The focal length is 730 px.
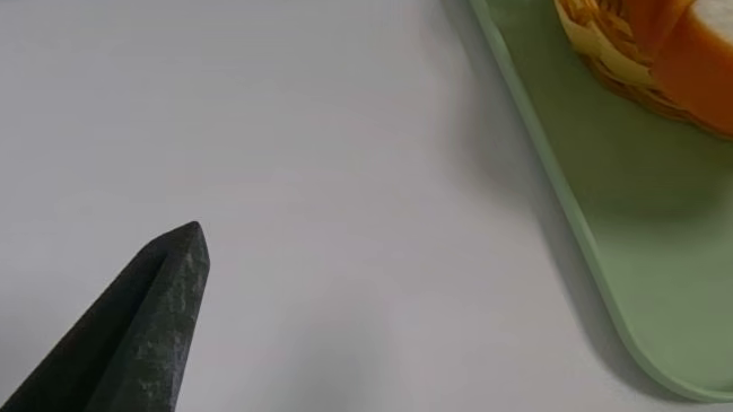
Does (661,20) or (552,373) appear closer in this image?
(661,20)

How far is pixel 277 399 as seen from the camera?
22.0 cm

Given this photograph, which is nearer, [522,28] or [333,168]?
[333,168]

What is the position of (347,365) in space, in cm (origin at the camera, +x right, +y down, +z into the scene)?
(-0.6, 5.0, 22.6)

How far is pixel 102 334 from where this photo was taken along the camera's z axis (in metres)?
0.095

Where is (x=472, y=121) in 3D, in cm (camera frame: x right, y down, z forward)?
(4.0, -3.1, 27.0)

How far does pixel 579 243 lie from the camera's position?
0.247 metres

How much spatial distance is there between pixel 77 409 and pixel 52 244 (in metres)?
0.171

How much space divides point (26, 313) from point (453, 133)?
15.3 centimetres

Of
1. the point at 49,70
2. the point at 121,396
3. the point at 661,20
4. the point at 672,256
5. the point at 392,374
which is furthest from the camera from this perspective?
the point at 49,70

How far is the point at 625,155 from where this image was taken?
264 millimetres

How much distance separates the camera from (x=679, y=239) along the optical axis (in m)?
0.250

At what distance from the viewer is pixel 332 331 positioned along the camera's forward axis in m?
0.231

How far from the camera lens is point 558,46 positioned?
28.4cm

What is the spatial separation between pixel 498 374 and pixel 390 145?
0.295 ft

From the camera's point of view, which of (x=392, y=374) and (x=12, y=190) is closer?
(x=392, y=374)

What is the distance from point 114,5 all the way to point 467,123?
0.453 ft

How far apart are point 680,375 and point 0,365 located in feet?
0.693

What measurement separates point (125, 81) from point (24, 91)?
0.034 meters

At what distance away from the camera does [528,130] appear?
0.260 metres

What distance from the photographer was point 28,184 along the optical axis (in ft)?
0.816

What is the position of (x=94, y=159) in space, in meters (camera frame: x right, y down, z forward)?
(-0.091, -0.015, 0.254)

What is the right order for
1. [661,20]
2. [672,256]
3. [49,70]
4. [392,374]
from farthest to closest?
[49,70] → [672,256] → [392,374] → [661,20]
